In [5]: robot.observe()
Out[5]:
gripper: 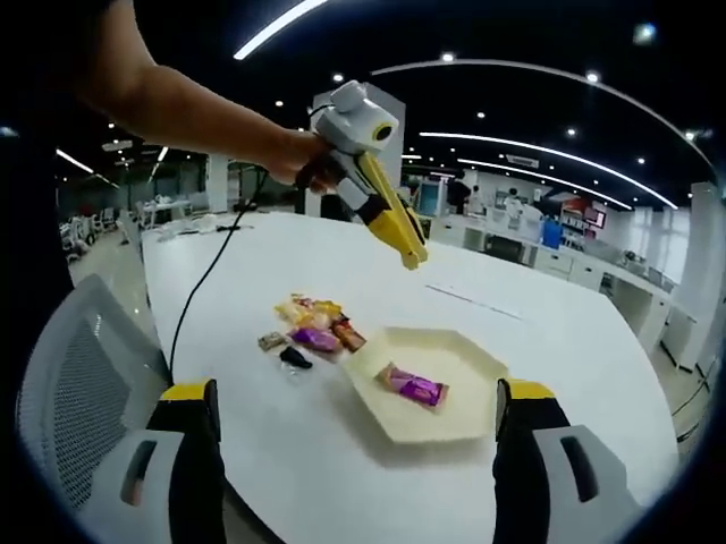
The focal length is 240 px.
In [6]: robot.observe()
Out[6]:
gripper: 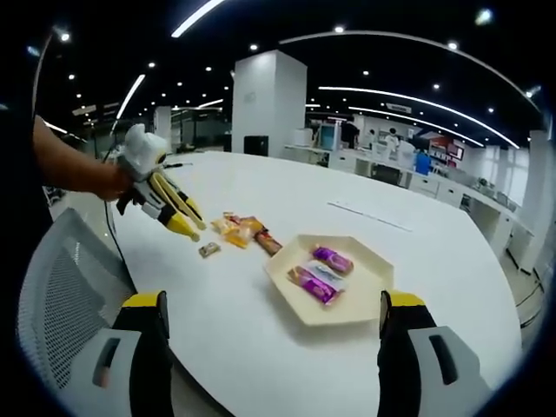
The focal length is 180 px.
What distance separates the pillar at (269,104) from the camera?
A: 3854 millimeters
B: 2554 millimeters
B
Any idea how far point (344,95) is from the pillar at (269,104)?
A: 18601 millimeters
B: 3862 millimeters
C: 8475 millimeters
B
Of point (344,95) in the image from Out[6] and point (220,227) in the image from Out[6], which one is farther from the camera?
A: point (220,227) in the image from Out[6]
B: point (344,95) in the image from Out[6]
B
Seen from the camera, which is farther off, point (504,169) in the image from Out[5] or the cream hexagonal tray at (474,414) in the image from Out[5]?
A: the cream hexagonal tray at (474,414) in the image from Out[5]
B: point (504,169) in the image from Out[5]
B
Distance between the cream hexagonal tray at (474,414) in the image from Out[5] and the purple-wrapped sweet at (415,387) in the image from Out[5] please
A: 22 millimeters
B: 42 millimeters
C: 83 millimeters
C
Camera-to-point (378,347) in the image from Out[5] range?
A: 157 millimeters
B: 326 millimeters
B
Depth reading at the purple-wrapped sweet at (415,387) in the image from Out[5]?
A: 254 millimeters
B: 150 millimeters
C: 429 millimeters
A
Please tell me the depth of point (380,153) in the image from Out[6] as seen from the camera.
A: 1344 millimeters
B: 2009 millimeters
B
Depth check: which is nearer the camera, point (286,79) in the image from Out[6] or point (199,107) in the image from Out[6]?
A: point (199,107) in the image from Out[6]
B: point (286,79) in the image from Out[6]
B
